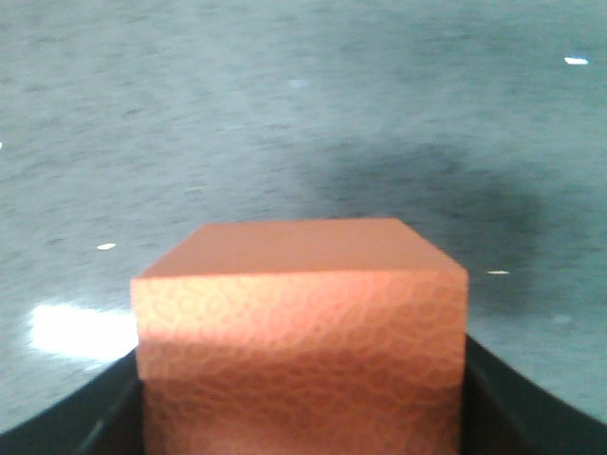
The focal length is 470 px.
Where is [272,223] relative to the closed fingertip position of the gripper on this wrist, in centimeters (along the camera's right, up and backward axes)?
(-1.1, 3.0, -2.0)

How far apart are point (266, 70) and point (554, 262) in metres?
0.16

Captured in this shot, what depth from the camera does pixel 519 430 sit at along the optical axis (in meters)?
0.07

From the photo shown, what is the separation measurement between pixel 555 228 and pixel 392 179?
0.255 feet

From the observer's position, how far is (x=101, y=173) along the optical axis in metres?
0.22

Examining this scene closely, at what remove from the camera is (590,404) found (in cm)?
21.3

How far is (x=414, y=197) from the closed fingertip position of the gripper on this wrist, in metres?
0.12

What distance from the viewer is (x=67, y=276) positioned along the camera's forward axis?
218 millimetres

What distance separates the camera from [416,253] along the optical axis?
0.10 m

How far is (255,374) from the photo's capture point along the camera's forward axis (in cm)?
8.5

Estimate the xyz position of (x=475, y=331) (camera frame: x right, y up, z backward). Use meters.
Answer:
(0.080, -0.053, -0.215)

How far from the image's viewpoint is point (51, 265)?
21.8cm

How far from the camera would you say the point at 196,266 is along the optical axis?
90mm

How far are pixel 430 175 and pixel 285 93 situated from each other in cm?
7.7

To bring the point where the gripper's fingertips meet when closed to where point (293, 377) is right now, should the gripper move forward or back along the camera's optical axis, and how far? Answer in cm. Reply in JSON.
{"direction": "back", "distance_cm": 3.1}

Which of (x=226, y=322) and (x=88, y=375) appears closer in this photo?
(x=226, y=322)

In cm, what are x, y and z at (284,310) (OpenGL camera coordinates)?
(-0.3, -1.7, -8.3)

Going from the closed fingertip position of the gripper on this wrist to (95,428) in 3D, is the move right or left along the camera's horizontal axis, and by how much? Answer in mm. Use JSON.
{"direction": "left", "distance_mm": 32}

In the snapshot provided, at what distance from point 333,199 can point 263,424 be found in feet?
0.46

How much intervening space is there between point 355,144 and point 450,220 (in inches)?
2.21

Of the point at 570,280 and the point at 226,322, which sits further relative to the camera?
the point at 570,280

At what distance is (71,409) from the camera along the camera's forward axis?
73 mm

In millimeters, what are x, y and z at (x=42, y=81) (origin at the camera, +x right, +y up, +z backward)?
(-119, 62, -218)

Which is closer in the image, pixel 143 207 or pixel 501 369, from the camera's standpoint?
pixel 501 369
